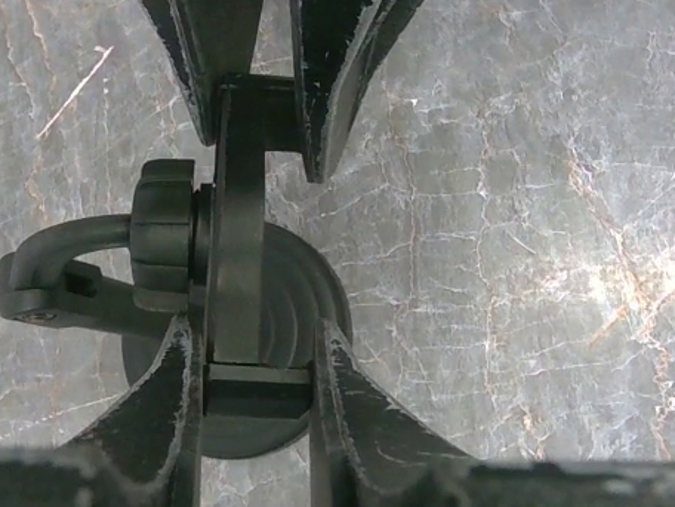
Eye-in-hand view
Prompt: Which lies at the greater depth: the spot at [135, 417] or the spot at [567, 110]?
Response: spot at [567, 110]

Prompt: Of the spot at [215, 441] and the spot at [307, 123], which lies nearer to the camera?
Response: spot at [215, 441]

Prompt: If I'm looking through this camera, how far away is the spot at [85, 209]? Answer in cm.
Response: 34

